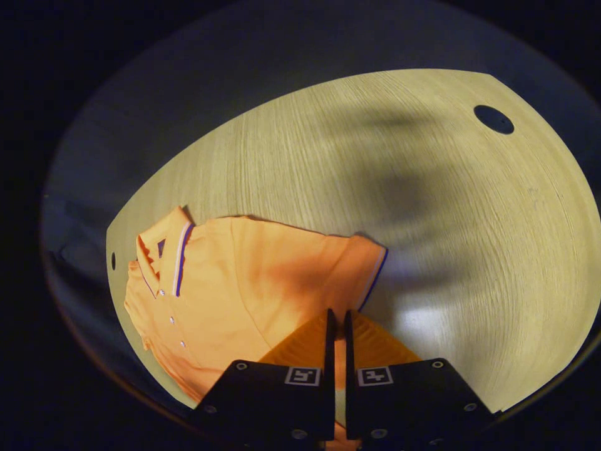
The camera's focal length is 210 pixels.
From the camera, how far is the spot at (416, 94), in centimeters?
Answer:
15.7 centimeters.
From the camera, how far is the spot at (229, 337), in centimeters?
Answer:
17.0 centimeters.
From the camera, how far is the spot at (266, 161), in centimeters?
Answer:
20.4 centimeters.
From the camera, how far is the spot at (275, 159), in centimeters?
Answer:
20.0 centimeters.
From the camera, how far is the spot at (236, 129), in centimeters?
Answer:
24.6 centimeters.
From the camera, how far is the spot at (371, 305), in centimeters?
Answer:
13.2 centimeters.
